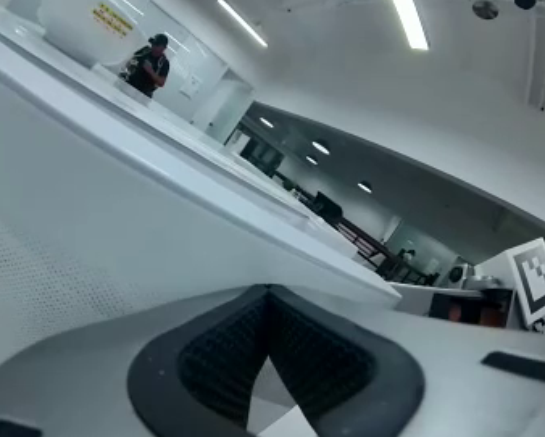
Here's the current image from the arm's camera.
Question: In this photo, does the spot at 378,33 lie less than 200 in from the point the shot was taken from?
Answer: Yes.

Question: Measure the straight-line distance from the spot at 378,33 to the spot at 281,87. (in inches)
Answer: 94.3 in.

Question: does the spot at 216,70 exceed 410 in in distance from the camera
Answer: No.

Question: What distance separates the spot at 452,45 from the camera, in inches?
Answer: 89.8 in.

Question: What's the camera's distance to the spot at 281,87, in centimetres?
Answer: 481.6 cm.

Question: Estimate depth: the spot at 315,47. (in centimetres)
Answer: 432.8 cm.

